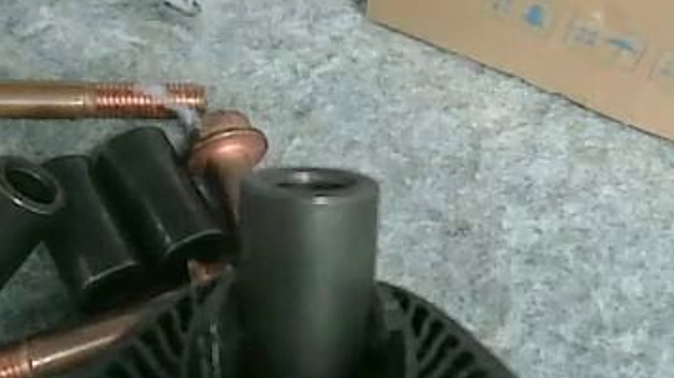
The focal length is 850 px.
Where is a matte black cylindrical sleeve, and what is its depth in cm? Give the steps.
Position in the image: (303, 290)
Opposite edges: (237, 310), (373, 313)
Size in the image = sqrt((373 - 237)^2 + (313 - 310)^2) = 136 px
Real size ≈ 1.9 cm
Distance from the camera = focal length * real size / size in the image = 850 * 1.9 / 136 = 11.9 cm
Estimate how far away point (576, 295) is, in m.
0.197
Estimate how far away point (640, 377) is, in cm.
18.7
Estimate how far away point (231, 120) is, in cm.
20.4
